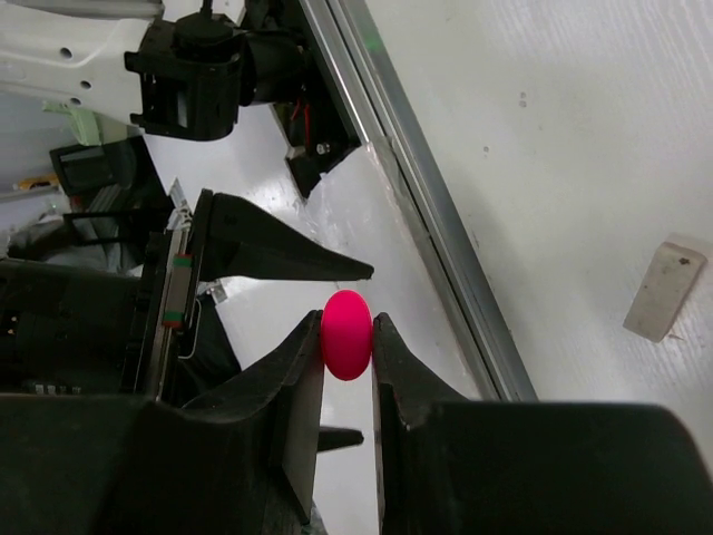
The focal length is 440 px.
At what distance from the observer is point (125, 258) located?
7.329ft

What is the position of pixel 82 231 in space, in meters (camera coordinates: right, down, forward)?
(-1.453, -0.170, 2.222)

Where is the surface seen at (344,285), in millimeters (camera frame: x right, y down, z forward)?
(-24, 24, 482)

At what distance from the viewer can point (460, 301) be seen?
36.5 cm

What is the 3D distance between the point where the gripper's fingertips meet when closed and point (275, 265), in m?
0.070

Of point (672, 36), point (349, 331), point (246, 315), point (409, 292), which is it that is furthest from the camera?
point (246, 315)

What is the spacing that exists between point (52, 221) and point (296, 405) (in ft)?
8.719

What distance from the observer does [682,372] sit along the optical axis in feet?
0.809

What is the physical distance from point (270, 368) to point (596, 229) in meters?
0.232

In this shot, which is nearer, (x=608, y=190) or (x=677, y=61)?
(x=677, y=61)

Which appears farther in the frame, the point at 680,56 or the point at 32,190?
the point at 32,190

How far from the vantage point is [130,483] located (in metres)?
0.030

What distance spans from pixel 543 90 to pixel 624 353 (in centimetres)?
16.8

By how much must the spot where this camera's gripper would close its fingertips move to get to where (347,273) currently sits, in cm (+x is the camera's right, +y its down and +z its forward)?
(-0.3, -1.5, 6.1)

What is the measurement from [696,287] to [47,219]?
268.7 cm

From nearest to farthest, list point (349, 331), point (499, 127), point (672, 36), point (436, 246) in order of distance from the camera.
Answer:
point (349, 331) < point (672, 36) < point (499, 127) < point (436, 246)

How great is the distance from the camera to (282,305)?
62.6 cm

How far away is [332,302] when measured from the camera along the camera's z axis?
0.434 ft

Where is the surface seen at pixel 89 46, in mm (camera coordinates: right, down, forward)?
(-191, -150, 298)

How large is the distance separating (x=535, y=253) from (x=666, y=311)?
0.276 ft

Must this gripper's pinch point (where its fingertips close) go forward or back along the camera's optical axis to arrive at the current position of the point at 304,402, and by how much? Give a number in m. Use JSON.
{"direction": "back", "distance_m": 0.075}

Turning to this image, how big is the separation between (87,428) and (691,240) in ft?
0.885

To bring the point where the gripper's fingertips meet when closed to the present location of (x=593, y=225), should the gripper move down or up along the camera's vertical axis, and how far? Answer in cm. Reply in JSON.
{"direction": "up", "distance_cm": 4.2}

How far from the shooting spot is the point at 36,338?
0.552 feet

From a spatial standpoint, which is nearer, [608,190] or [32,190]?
[608,190]

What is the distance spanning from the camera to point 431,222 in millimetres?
362

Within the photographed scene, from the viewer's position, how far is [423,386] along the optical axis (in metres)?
0.081
